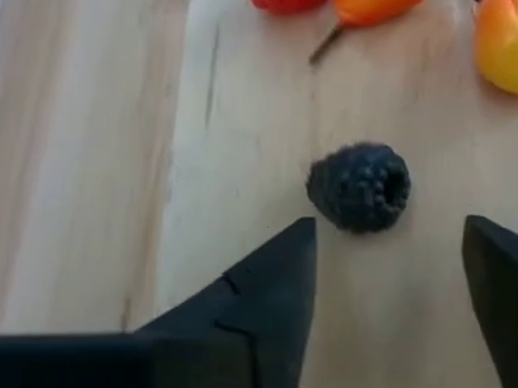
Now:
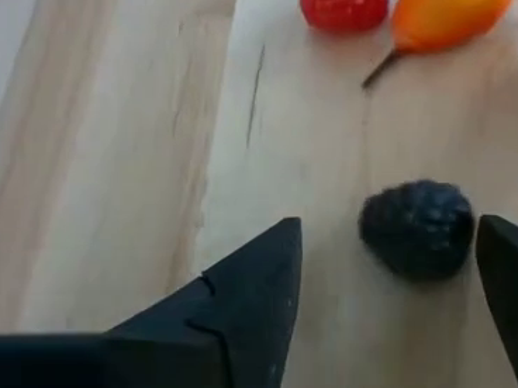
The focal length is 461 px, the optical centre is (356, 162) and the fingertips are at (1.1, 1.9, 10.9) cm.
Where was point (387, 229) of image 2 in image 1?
[328, 189]
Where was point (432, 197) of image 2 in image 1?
[365, 156]
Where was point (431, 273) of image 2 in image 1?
[371, 225]
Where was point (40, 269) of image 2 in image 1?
[21, 262]
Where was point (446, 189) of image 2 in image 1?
[380, 148]
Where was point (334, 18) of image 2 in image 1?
[278, 0]
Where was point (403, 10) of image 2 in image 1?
out of view
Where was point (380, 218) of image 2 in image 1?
[321, 180]
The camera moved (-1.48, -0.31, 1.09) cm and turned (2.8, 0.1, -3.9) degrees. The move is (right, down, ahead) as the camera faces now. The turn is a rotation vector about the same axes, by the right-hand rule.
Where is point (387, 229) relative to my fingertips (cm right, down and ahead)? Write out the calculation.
Match in image 1: (328, 189)
Lens distortion: small
Without the rotation = (328, 189) rotated by (-2.8, -0.1, 3.9) degrees = (325, 210)
Disparity in x = 325 - 387 = -62 px
Pixels from centre = 325 - 356 = -31 px
Depth = (focal length * move right - pixels from centre * move ahead) / disparity = (461 * (-1.48) - (-31) * 1.09) / (-62) = (-682.28 - (-33.79)) / (-62) = -648.49 / (-62) = 10.5 cm
Right of the camera = (x - centre x) * depth / focal length = (387 - 356) * 10.5 / 461 = 0.7 cm
Down from the camera = (y - centre y) * depth / focal length = (229 - 162) * 10.5 / 461 = 1.5 cm
From the fingertips = (right, down, depth) - fingertips = (0.7, 1.5, 10.5) - (1.1, 1.9, 10.9) = (-0.4, -0.4, -0.4) cm
Would closing now pinch that exact spot? yes
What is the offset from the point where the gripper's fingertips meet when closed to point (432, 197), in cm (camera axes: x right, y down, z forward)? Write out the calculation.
Match in image 1: (365, 156)
Lens distortion: small
Without the rotation = (365, 156) rotated by (-2.8, -0.1, 3.9) degrees = (364, 179)
Disparity in x = 364 - 432 = -68 px
Pixels from centre = 364 - 356 = 8 px
Depth = (focal length * move right - pixels from centre * move ahead) / disparity = (461 * (-1.48) - 8 * 1.09) / (-68) = (-682.28 - 8.72) / (-68) = -691 / (-68) = 10.2 cm
Right of the camera = (x - centre x) * depth / focal length = (432 - 356) * 10.2 / 461 = 1.7 cm
Down from the camera = (y - centre y) * depth / focal length = (197 - 162) * 10.2 / 461 = 0.8 cm
From the fingertips = (right, down, depth) - fingertips = (1.7, 0.8, 10.2) - (1.1, 1.9, 10.9) = (0.6, -1.1, -0.7) cm
Would closing now pinch that exact spot? maybe
